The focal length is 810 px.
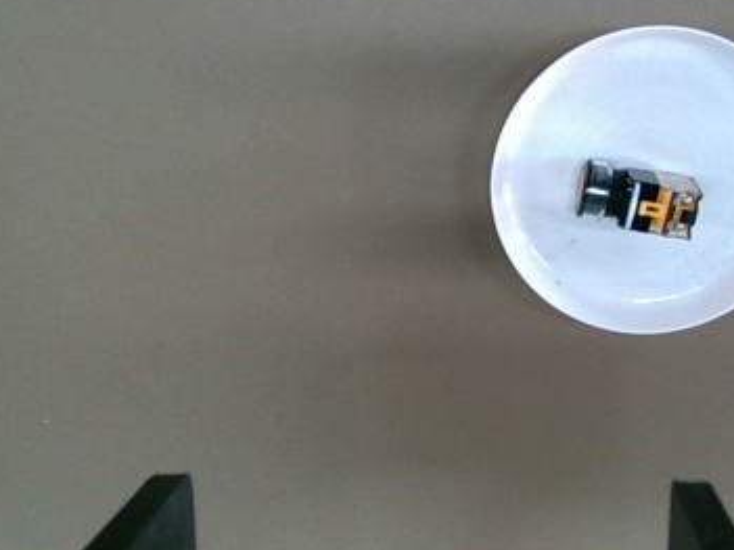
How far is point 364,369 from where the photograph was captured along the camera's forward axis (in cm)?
54.2

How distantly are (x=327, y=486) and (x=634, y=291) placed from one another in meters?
0.252

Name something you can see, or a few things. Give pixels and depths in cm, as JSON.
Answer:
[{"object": "orange switch", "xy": [636, 199], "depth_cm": 43.0}]

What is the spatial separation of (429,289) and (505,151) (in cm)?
10.5

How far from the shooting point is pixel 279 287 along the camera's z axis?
53.0 cm

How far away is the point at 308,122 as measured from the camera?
19.04 inches

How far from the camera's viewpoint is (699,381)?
50.6 centimetres

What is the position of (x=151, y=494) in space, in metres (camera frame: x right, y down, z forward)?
(-0.036, 0.037, 0.148)

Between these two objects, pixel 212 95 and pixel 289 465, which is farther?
pixel 289 465

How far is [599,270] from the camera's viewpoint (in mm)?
487

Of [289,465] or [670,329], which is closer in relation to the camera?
[670,329]

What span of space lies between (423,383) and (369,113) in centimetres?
18.1

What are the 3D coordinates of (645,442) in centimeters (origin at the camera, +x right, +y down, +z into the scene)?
(18.6, 11.2, 53.0)

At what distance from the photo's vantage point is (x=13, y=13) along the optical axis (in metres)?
0.489

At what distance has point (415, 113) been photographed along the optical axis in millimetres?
470

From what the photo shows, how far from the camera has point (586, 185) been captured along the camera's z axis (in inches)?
17.28

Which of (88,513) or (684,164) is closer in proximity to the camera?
(684,164)

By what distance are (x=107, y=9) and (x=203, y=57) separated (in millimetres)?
60
